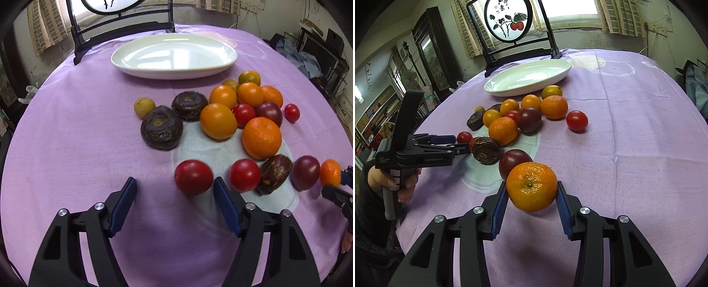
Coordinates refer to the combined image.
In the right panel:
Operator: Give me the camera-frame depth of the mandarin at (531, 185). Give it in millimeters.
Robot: 97 mm
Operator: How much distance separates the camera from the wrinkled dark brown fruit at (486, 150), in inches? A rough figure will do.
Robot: 7 in
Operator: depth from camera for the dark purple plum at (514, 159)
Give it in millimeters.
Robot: 138 mm
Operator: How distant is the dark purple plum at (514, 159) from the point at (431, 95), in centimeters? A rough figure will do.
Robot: 203 cm
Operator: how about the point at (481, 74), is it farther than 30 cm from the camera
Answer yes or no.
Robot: yes
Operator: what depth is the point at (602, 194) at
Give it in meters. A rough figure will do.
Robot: 0.12 m
